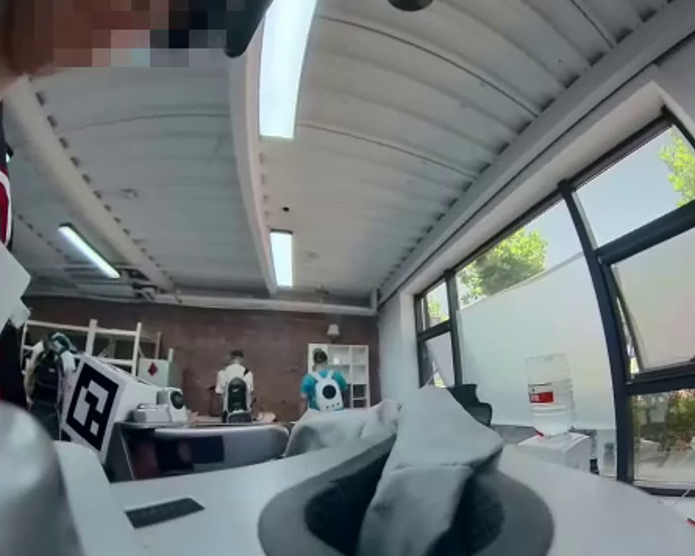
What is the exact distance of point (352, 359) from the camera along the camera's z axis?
4480mm

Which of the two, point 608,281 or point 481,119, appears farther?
point 481,119

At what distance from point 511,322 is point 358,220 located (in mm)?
2045

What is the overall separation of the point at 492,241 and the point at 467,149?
1047 mm

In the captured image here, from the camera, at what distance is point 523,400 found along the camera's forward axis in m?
1.585

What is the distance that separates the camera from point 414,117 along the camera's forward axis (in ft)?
5.380

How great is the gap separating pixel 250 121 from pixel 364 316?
393.7cm

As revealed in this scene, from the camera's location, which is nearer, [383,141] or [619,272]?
[619,272]

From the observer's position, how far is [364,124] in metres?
1.751

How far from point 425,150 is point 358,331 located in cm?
361.7

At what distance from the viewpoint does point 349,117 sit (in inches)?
67.58

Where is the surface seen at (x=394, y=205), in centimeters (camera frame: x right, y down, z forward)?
(48.4, -80.2, 255.2)

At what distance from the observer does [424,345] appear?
3622 millimetres

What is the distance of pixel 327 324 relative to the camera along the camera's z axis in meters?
4.709

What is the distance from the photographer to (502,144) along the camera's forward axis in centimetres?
166.1

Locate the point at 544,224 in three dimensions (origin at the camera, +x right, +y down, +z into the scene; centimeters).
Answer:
(171.2, -56.6, 167.2)

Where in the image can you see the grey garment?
[422, 459]

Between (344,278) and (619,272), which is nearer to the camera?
(619,272)
